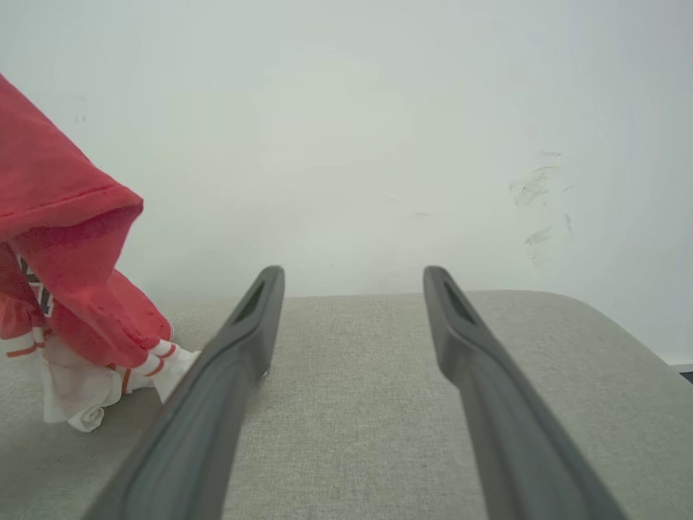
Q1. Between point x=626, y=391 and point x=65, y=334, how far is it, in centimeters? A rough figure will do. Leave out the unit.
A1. 45

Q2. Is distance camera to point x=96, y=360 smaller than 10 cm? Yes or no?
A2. no

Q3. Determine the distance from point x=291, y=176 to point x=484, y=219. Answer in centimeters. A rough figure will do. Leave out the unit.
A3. 34

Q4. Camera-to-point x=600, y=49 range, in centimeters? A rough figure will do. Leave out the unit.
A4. 51

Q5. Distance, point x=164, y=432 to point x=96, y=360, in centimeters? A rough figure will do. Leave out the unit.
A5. 25

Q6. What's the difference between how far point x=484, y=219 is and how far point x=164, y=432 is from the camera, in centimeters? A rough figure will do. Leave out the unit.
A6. 55

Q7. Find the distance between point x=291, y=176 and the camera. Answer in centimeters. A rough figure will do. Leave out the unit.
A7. 58

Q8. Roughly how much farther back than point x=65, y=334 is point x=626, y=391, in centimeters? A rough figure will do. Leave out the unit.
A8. 7

